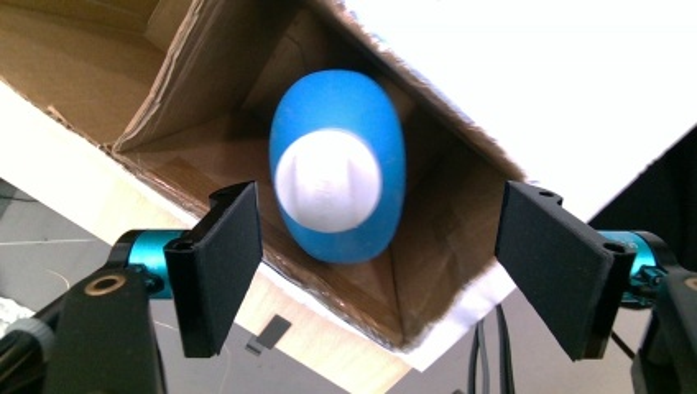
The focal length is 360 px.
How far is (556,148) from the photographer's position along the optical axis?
0.963ft

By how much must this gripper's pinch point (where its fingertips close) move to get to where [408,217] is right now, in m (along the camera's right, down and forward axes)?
(0.035, 0.014, 0.160)

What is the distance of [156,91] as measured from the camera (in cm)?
13.4

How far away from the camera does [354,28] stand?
0.12 metres

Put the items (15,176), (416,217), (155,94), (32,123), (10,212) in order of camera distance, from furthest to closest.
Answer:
1. (10,212)
2. (15,176)
3. (32,123)
4. (416,217)
5. (155,94)

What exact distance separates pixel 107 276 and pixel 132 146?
9.9cm

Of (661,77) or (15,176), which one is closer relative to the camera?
(661,77)

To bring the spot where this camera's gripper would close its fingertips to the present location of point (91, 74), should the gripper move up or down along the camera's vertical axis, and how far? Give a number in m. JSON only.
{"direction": "up", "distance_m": 0.064}

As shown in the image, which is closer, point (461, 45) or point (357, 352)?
point (461, 45)

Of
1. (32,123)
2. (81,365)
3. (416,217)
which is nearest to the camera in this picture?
(81,365)

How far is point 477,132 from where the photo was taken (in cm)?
13.1

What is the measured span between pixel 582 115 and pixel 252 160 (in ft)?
0.85

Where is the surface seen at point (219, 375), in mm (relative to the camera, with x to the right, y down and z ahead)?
(-467, 644, 1282)

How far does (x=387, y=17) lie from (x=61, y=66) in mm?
207

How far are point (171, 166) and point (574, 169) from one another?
0.997ft

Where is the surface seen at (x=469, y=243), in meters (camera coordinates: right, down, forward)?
(0.059, 0.023, 0.175)

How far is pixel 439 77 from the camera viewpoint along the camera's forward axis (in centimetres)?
28.1

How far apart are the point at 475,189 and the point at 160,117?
0.17m

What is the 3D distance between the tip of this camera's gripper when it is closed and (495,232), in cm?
7.6

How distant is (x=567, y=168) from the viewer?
298mm

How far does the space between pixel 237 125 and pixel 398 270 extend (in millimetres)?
150

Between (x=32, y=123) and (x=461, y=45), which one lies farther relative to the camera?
(x=32, y=123)

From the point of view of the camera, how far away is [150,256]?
0.245 feet

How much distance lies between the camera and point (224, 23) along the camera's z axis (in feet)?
0.50

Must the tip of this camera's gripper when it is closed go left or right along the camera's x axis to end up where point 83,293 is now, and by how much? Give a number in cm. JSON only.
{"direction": "left", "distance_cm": 5.5}

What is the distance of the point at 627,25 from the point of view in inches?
10.28

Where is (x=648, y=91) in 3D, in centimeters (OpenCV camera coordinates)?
(23.3, -8.3, 27.5)
